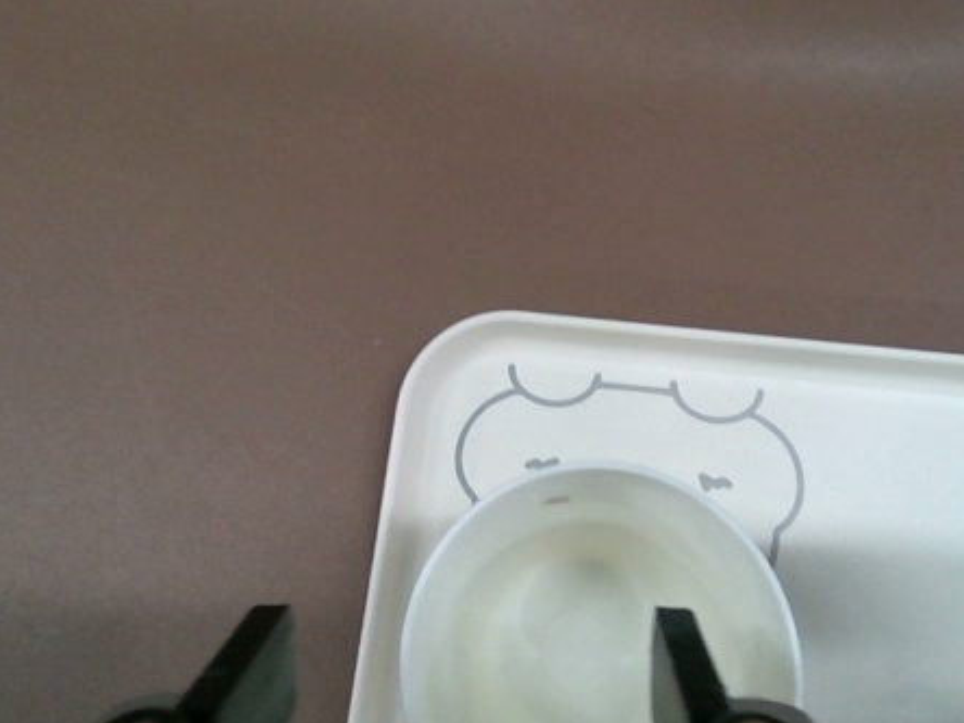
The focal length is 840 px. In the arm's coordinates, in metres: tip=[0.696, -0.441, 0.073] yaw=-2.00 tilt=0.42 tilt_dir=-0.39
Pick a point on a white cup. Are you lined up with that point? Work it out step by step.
White cup: pixel (533, 600)
Spot straight below the gripper: (473, 671)
Gap right in the image ≈ 0.012 m
Gap up in the image ≈ 0.014 m
Image right, in the arm's axes = (cos(yaw), sin(yaw)) = (cos(-2.00), sin(-2.00)) = (-0.416, -0.909)
Image up, in the arm's axes = (-sin(yaw), cos(yaw)) = (0.909, -0.416)
Move = gap right × image right + gap up × image up = 0.012 × (-0.416, -0.909) + 0.014 × (0.909, -0.416) = (0.008, -0.017) m
New position = tip + move = (0.696, -0.441) + (0.008, -0.017) = (0.704, -0.458) m
Distance to move = √(0.008² + (-0.017)²) = 0.019 m
Lined up (within 0.02 m)? 0.019 < 0.02, so yes
